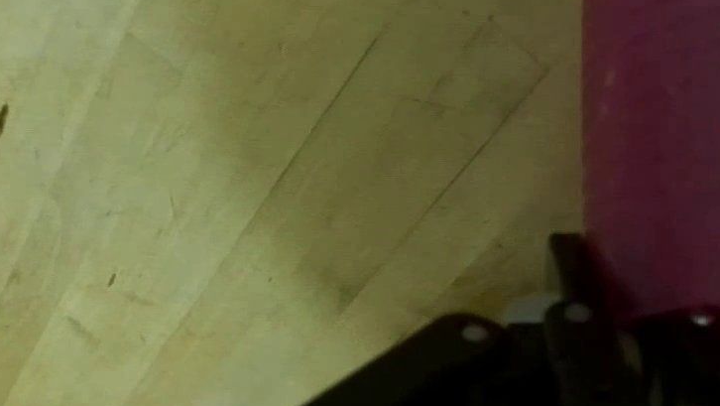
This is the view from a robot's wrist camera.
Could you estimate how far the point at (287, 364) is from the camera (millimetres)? Around 298 millimetres.
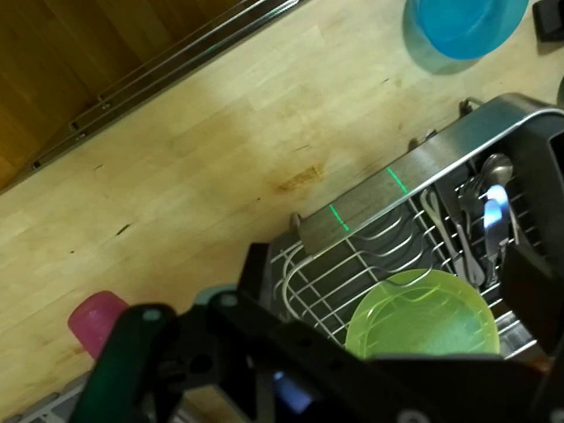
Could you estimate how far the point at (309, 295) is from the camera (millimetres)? Around 564 millimetres.
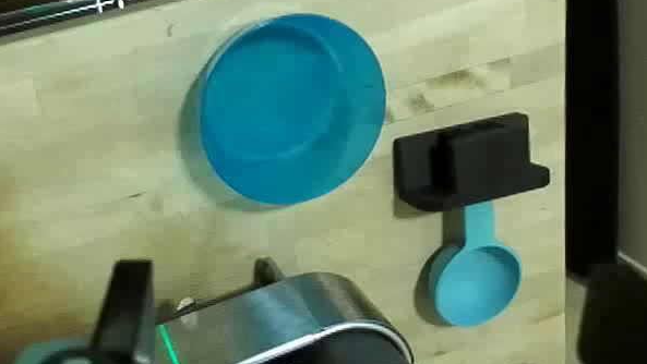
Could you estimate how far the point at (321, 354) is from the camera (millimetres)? Around 479 millimetres.
